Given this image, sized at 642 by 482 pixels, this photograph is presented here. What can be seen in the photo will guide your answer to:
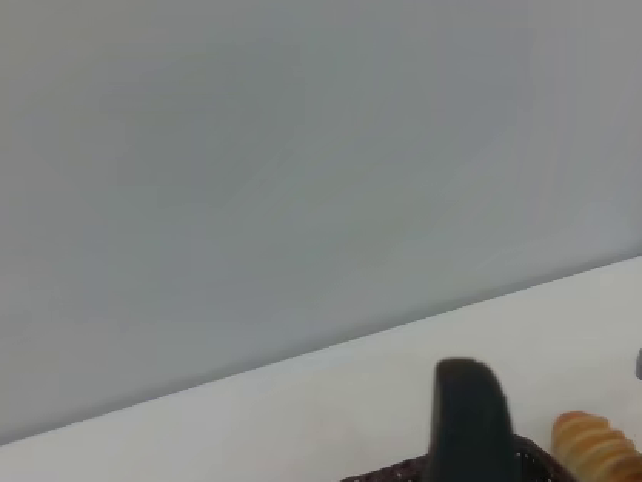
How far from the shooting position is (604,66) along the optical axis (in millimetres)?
1030

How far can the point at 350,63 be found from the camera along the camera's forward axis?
0.871m

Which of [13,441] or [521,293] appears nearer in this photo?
[13,441]

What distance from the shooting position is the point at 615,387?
1.020m

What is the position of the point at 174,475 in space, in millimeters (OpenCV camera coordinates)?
(-137, 220, 896)

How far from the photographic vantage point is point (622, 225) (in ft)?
3.995

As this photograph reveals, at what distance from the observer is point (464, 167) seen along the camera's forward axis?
1020 millimetres

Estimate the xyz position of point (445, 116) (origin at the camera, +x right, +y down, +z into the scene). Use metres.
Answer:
(0.128, -0.128, 0.965)

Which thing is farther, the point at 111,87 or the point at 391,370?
the point at 391,370

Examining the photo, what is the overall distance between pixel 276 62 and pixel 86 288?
276mm

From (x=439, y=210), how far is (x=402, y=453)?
0.896ft

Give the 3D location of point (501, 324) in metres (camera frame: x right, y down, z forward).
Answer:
(0.213, 0.099, 1.123)

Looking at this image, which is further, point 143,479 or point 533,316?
point 533,316

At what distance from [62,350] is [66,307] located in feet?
0.174

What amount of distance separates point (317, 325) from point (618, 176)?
41.5cm

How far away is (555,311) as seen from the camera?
1.147m

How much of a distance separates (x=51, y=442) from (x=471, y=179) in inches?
20.29

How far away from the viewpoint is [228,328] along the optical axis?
1001 millimetres

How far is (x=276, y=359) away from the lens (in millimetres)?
1064

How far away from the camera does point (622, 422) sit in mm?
969

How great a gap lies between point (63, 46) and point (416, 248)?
47.8 cm
